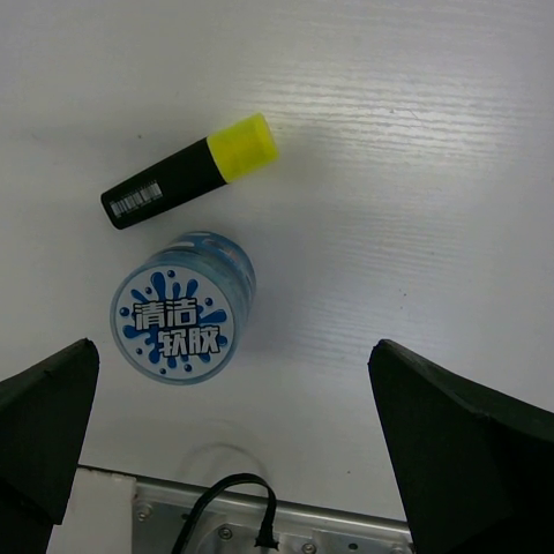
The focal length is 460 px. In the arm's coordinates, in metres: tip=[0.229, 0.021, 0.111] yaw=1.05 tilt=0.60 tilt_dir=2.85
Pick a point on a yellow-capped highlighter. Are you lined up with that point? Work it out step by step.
Yellow-capped highlighter: pixel (191, 171)
Where the gripper would land if it went straight down: (268, 260)
Gap right in the picture ≈ -0.042 m
Gap up in the picture ≈ 0.052 m
Picture right, in the arm's axes = (cos(yaw), sin(yaw)) = (cos(1.05), sin(1.05)) = (0.498, 0.867)
Picture up, in the arm's axes = (-sin(yaw), cos(yaw)) = (-0.867, 0.498)
Move = gap right · picture right + gap up · picture up = -0.042 · (0.498, 0.867) + 0.052 · (-0.867, 0.498) = (-0.066, -0.011) m
Goal = tip + move = (0.229, 0.021) + (-0.066, -0.011) = (0.163, 0.010) m
Distance to move = √((-0.066)² + (-0.011)²) = 0.067 m
Lined up (within 0.02 m)? 0.067 ≥ 0.02, so no
